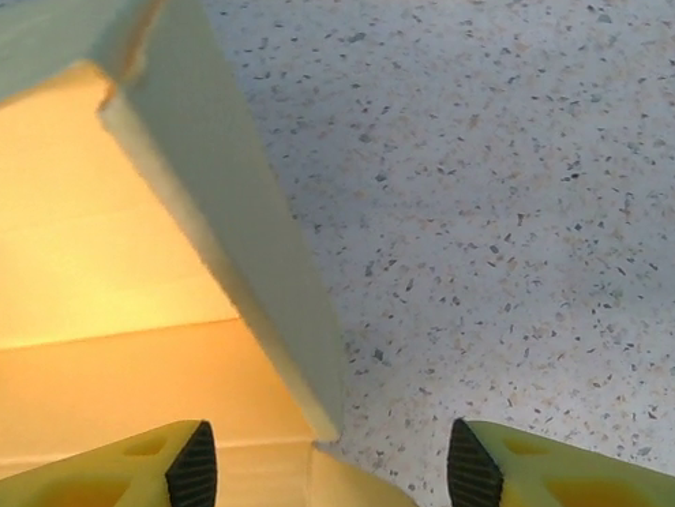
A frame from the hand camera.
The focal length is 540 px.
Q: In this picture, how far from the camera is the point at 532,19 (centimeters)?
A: about 21.9 cm
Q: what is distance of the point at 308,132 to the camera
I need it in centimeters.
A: about 21.3 cm
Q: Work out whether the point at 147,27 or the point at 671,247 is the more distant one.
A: the point at 671,247
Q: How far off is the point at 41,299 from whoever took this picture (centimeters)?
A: about 16.6 cm
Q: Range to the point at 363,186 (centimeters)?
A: about 20.9 cm
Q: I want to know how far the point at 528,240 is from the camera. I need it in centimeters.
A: about 20.4 cm
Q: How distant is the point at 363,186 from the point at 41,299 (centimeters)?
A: about 11.9 cm
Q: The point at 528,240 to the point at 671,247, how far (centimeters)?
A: about 5.3 cm
